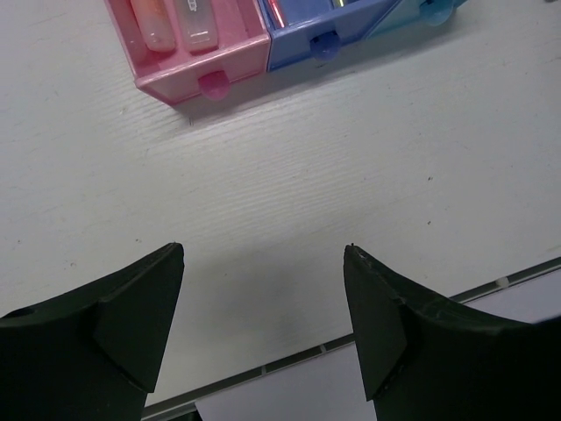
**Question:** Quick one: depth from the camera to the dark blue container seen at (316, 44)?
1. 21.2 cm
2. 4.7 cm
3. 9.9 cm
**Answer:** 1

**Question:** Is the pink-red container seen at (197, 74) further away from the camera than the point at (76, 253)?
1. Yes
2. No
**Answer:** 2

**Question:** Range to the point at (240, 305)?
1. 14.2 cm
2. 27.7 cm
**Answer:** 2

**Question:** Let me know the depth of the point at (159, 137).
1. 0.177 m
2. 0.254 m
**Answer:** 2

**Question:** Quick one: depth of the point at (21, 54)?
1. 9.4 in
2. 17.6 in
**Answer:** 1

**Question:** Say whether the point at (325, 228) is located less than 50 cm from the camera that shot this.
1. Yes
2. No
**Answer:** 1

